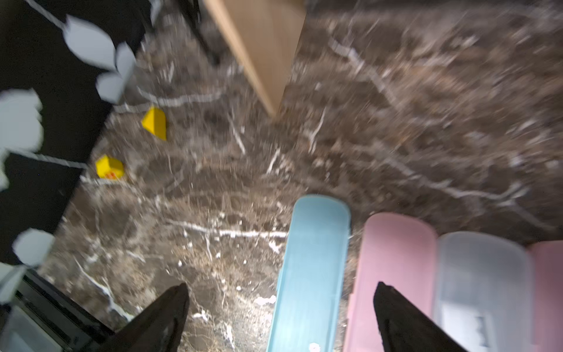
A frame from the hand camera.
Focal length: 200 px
How far does the hand need to go straight ahead to be even with the light blue case seen at (311, 274)?
A. 25.1 cm B. 11.6 cm C. 37.0 cm D. 17.1 cm
B. 11.6 cm
For alignment with the pink case seen at (397, 252), is a left correction of the hand required?
A. No B. Yes
A. No
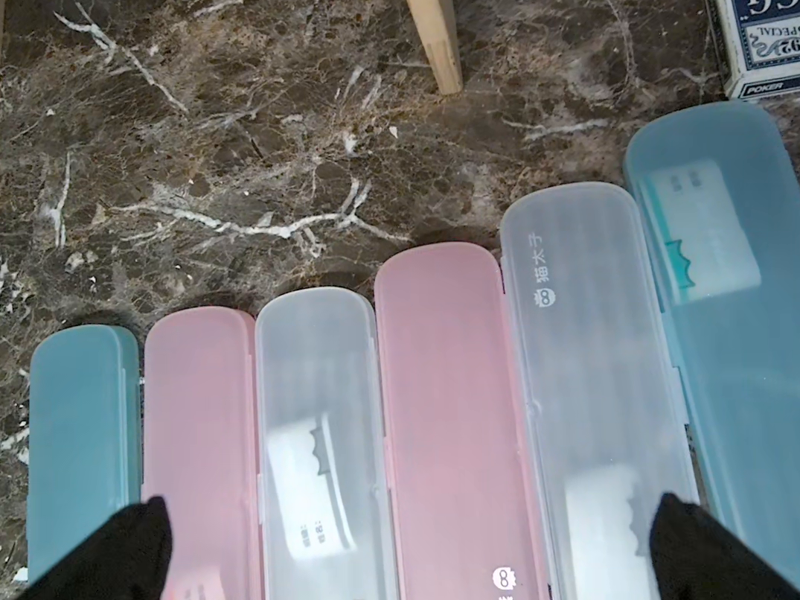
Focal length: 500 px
How far does the hand need to go straight ahead to be even with the light blue case seen at (795, 461)?
A. 16.4 cm B. 10.2 cm C. 26.2 cm D. 6.4 cm
B. 10.2 cm
For alignment with the pink case seen at (458, 458), is a left correction of the hand required?
A. Yes B. No
B. No
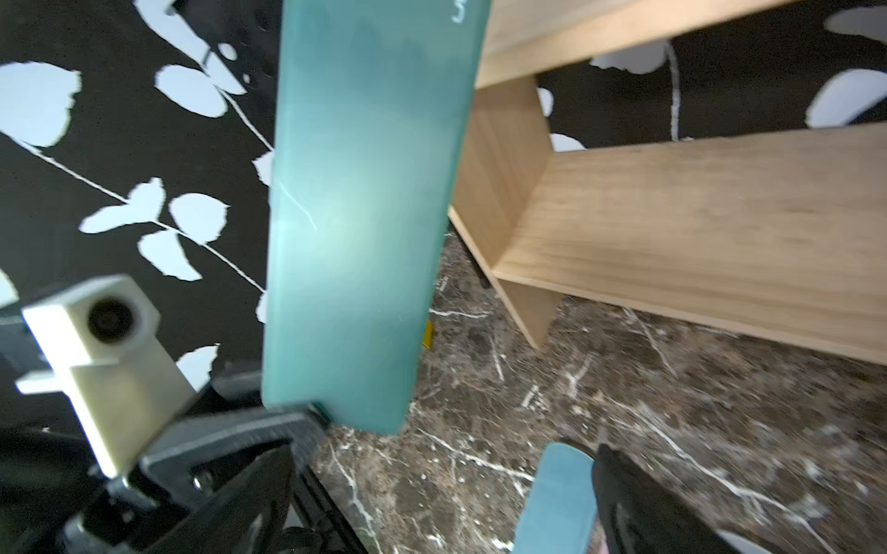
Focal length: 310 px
How far does the hand need to go straight ahead to be even with the light blue case seen at (377, 60)?
A. 3.2 cm B. 6.4 cm
B. 6.4 cm
For alignment with the light blue case seen at (377, 60), is a left correction of the hand required?
A. Yes B. No
A. Yes
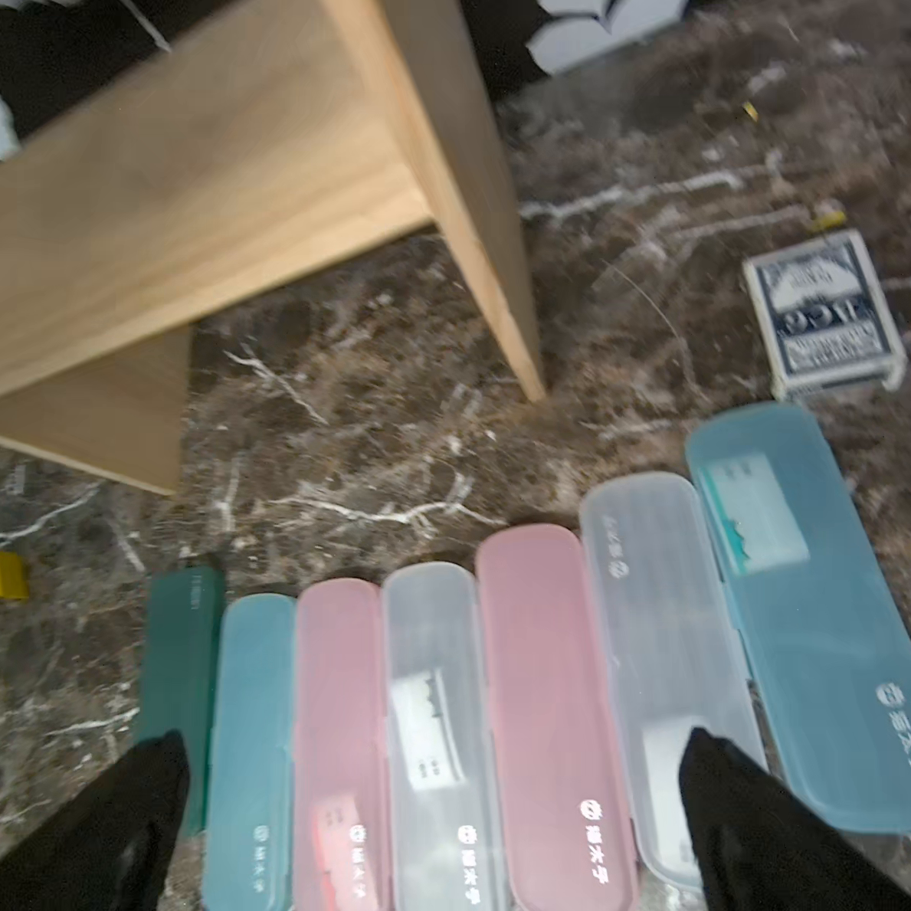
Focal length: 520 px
How far does the hand need to go straight ahead to be even with the pink case seen at (564, 801)?
A. 6.8 cm B. 13.2 cm
B. 13.2 cm
For alignment with the pink case seen at (564, 801), is a left correction of the hand required?
A. No B. Yes
A. No
